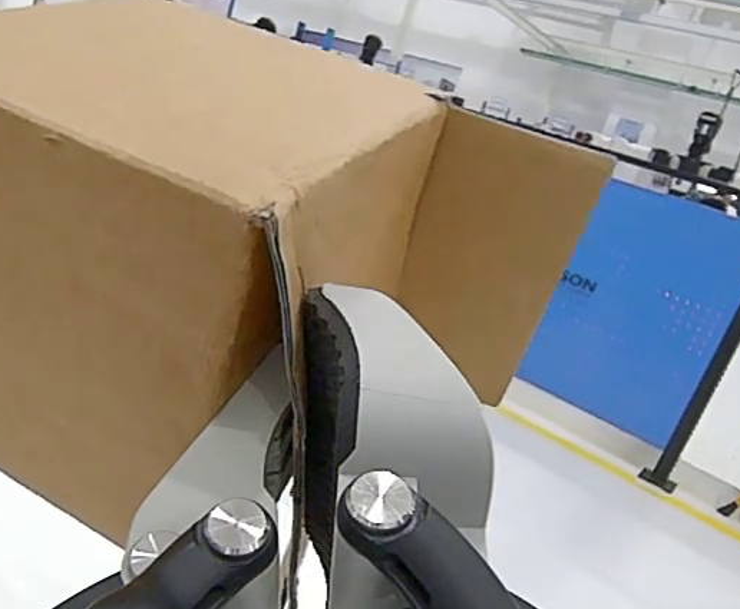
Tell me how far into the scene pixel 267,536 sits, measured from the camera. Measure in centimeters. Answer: about 8.0 centimeters
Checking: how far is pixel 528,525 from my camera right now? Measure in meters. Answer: about 2.034 meters
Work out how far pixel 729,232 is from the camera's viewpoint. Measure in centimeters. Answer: about 249.7 centimeters
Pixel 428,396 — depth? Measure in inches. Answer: about 3.6 inches
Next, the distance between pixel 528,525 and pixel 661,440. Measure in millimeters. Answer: about 898 millimeters
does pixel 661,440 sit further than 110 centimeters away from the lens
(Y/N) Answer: Y
